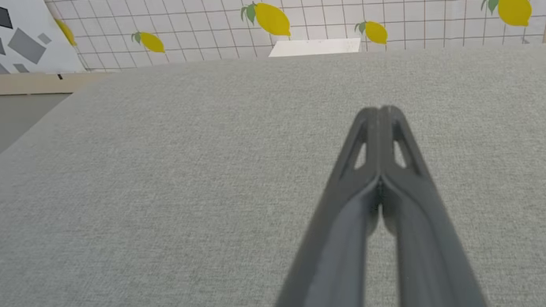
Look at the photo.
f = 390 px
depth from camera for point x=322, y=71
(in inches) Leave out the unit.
16.3

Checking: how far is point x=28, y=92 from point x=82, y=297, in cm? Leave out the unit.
128.5

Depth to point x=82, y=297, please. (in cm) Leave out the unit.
27.5

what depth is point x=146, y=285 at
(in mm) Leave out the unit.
268

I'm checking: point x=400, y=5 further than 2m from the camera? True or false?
False

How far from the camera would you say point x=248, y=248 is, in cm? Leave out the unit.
26.4

